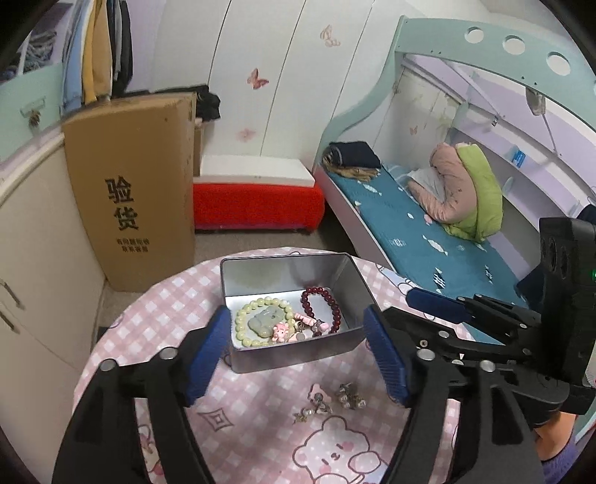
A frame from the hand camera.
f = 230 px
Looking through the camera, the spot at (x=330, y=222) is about 1.73 meters away.
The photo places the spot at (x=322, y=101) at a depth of 1.24 meters.
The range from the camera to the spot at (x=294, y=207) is 1.33 meters.
